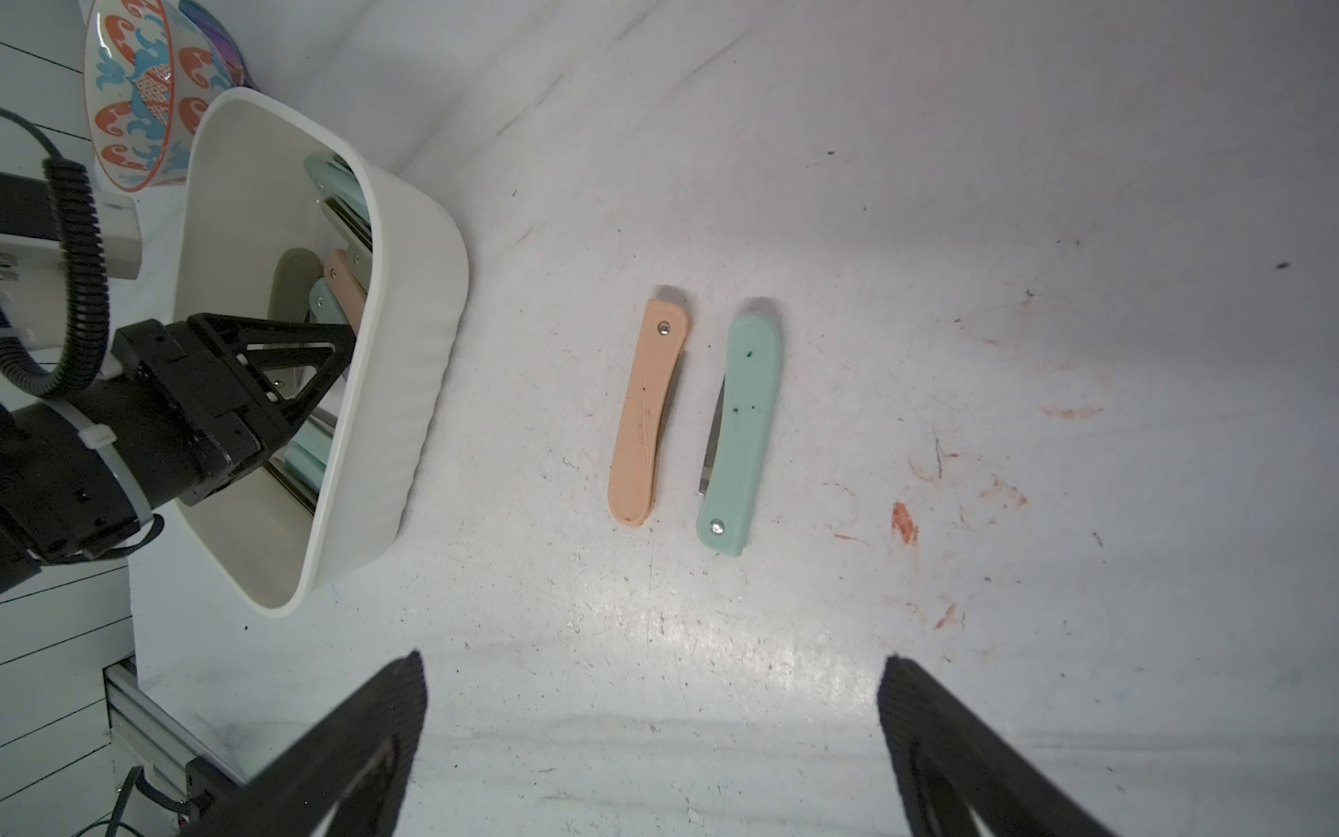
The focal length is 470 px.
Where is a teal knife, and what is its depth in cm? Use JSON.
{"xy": [741, 425], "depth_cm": 19.6}
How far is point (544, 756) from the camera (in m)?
0.271
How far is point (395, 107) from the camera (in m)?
0.276
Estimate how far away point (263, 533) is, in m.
0.302
